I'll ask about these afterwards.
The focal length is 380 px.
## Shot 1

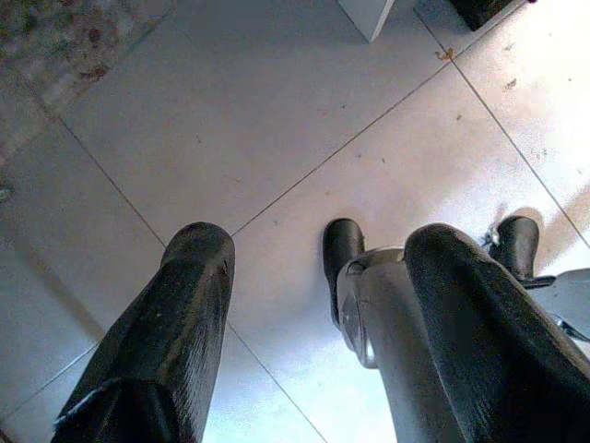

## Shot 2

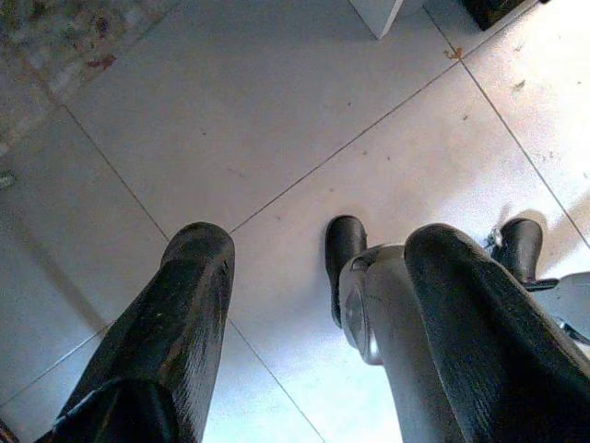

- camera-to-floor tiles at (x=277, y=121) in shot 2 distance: 63 cm
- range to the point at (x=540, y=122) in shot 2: 60 cm
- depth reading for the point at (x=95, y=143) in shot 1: 66 cm
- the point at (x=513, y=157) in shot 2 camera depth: 61 cm
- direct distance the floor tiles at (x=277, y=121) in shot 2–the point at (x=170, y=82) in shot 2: 20 cm
